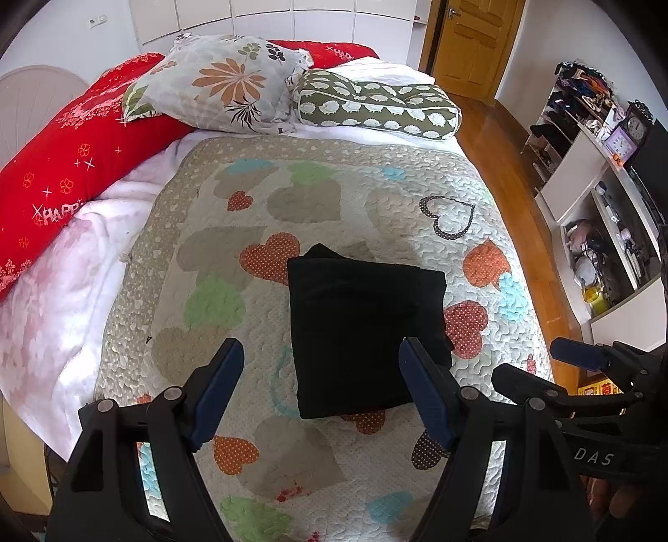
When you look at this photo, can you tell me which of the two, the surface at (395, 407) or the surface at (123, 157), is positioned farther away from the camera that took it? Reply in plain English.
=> The surface at (123, 157) is farther.
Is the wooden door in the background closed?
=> Yes, the wooden door looks closed.
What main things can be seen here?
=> A bed, pillows, a quilt, folded black cloth, a door, shelves with clutter, and two black grippers
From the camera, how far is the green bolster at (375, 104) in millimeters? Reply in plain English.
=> I'd estimate 500 millimetres.
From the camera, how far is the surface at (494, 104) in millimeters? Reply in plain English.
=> About 2060 millimetres.
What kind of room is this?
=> A bedroom
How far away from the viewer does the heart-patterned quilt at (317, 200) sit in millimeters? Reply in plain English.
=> 429 millimetres.
